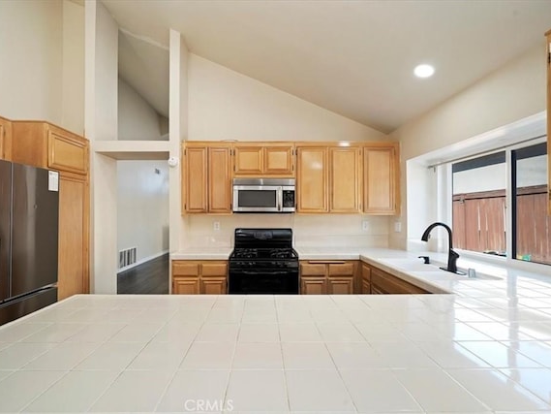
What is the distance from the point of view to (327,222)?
3.61m

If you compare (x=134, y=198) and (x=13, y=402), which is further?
(x=134, y=198)

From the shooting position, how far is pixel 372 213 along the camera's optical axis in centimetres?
333

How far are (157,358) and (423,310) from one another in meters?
1.04

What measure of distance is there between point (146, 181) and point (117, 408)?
633 cm

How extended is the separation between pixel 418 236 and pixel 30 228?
352 centimetres

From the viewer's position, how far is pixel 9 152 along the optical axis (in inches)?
78.3

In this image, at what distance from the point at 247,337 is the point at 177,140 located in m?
2.59

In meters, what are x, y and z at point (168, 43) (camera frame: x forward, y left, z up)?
(3.38, 1.29, 1.97)

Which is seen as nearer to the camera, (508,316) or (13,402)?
(13,402)

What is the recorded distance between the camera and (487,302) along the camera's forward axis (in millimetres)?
1339

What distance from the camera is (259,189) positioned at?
3.17 m

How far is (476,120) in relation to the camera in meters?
2.15

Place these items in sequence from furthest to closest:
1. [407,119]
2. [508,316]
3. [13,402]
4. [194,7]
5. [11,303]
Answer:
1. [407,119]
2. [194,7]
3. [11,303]
4. [508,316]
5. [13,402]

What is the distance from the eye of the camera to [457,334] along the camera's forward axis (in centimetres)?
96

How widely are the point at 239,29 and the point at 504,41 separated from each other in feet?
6.70

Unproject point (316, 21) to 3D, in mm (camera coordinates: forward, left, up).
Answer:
(2142, -302, 1388)

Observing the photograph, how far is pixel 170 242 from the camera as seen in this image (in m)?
3.01

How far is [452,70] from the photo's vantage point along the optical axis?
2108 mm

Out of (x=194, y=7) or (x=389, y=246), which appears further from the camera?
(x=389, y=246)

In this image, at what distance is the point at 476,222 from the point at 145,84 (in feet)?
17.4

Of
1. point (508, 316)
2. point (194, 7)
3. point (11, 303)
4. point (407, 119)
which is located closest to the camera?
point (508, 316)

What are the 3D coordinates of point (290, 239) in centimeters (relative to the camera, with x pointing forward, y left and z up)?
(346, -18, -40)
